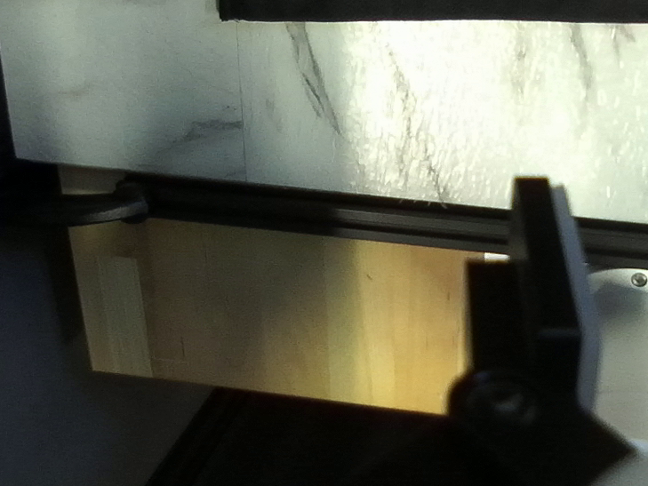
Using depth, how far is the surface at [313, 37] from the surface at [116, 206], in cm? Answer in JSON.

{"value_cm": 16.4}

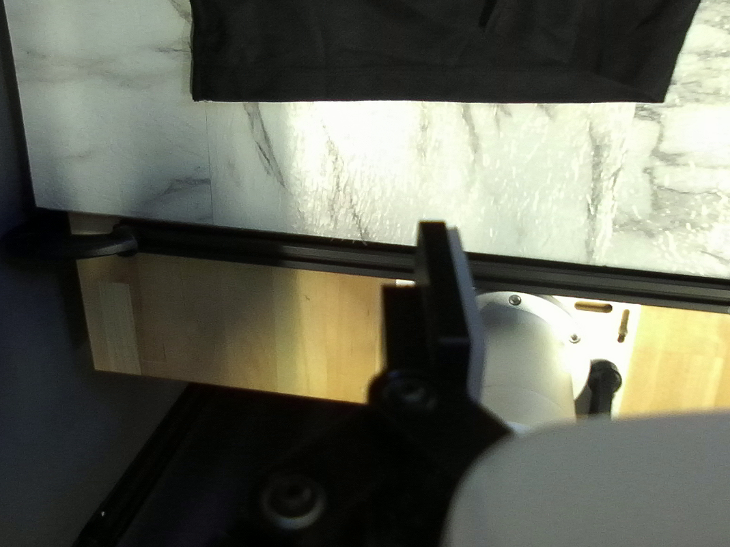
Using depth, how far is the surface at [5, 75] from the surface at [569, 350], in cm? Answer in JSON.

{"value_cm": 49.1}

